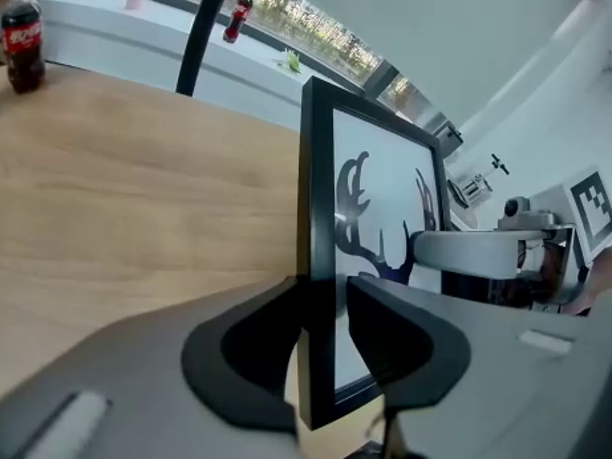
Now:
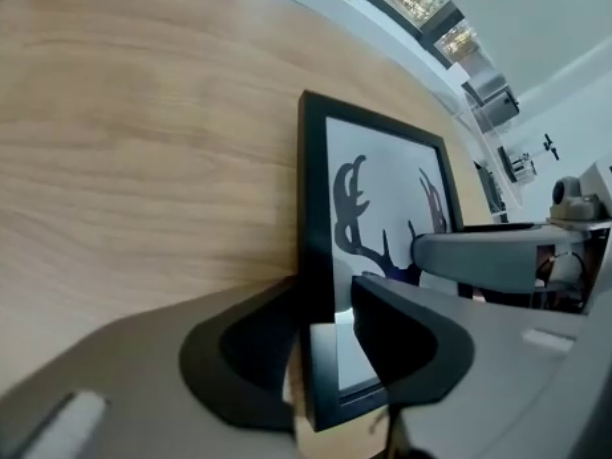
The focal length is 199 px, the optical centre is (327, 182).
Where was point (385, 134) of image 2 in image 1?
moved
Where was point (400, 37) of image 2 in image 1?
hidden
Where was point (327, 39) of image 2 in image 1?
[272, 149]
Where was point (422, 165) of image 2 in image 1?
moved
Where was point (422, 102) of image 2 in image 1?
hidden
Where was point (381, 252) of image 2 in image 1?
moved
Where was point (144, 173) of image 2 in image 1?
[169, 290]
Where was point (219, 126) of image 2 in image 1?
[206, 253]
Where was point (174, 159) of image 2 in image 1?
[185, 280]
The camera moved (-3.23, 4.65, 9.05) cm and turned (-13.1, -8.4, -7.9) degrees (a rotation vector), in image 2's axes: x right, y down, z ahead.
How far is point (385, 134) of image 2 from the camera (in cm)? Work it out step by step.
Same point in image 1: it moved, so can't triangulate
Depth ≈ 14.3 cm
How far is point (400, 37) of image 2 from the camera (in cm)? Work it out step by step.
Same point in image 1: hidden, so can't triangulate
Depth ≈ 76.1 cm
